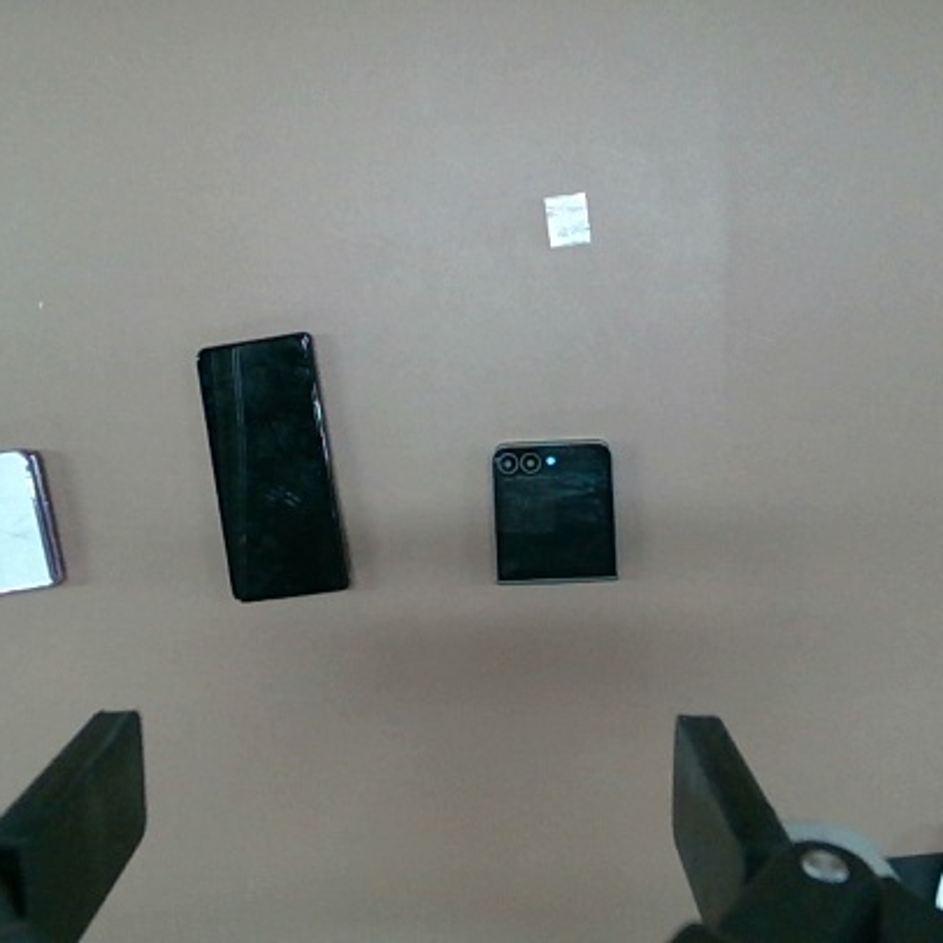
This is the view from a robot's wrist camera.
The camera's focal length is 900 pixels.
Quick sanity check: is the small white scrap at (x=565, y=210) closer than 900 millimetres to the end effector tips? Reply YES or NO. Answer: YES.
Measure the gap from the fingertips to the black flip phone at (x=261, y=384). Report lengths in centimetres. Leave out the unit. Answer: 39.9
